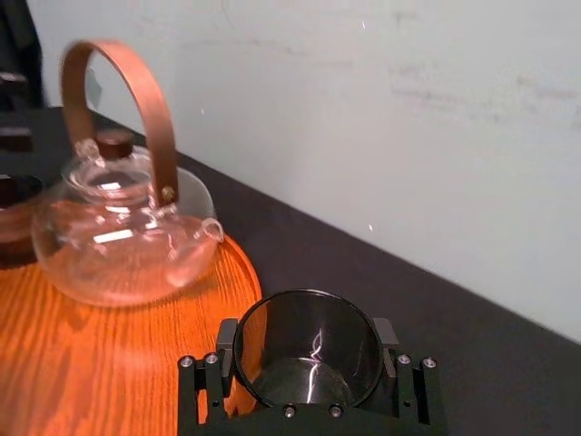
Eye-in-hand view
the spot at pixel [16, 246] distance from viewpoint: 11.9 inches
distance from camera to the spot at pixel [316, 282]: 13.3 inches
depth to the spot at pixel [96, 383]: 9.0 inches
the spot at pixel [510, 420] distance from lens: 9.3 inches
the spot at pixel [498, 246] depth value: 12.6 inches
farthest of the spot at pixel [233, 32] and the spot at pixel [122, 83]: the spot at pixel [122, 83]
